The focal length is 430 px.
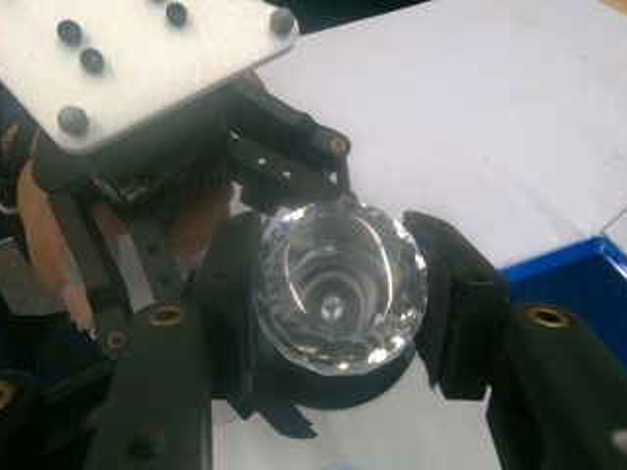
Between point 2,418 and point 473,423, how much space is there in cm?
19.7

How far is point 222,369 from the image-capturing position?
0.075m

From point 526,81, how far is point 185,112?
0.330 m

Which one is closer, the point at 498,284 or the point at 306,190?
the point at 498,284

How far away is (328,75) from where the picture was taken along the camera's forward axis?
0.389m

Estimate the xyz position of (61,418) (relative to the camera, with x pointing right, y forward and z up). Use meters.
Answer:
(-0.037, 0.060, -0.027)

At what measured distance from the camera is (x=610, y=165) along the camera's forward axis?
295mm

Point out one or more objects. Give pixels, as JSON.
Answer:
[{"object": "clear faceted handle", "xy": [339, 284]}]

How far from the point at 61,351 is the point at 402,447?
0.241 m

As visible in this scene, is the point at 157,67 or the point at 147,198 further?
the point at 147,198

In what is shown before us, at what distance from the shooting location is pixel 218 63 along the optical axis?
3.62 inches

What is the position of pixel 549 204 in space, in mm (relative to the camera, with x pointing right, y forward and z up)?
(151, 278, 20)

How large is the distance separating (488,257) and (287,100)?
21.3 centimetres

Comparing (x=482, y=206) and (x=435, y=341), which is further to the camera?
(x=482, y=206)

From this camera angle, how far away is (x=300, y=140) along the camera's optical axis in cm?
15.3

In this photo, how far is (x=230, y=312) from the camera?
0.073m

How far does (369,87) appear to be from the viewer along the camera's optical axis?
0.373m

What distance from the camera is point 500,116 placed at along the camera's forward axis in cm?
33.6
